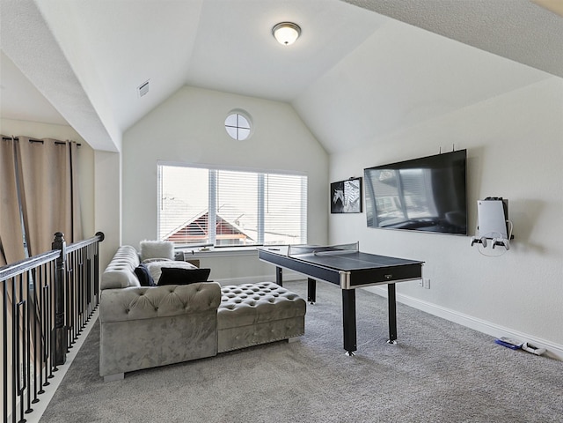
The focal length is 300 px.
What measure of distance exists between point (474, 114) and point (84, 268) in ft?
15.7

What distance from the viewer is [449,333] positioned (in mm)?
3229

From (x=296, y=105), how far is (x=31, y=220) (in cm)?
439

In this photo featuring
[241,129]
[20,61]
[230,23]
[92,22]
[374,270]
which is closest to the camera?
[20,61]

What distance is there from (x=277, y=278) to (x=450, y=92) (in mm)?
3140

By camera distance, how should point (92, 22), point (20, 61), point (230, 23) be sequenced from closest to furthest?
point (20, 61) < point (92, 22) < point (230, 23)

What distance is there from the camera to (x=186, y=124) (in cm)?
496

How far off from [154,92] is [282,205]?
2848 mm

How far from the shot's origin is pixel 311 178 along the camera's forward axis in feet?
19.5

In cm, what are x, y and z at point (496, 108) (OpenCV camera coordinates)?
(227, -108, 321)

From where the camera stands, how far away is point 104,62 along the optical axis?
2.48 m

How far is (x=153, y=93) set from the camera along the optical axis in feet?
13.3

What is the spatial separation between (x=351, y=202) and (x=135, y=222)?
11.7 ft

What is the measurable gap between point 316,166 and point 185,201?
2568 mm

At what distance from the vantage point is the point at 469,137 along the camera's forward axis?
3486 mm

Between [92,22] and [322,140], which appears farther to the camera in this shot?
[322,140]

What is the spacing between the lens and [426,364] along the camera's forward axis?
254 cm

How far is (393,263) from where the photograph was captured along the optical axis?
2932 millimetres

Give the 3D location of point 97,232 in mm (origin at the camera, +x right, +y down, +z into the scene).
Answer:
(-2473, 277, 4082)

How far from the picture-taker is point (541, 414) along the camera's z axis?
76.1 inches

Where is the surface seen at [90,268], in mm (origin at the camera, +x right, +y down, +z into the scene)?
(-2341, 694, 3723)

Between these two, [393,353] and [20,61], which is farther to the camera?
[393,353]

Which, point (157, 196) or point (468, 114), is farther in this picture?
point (157, 196)
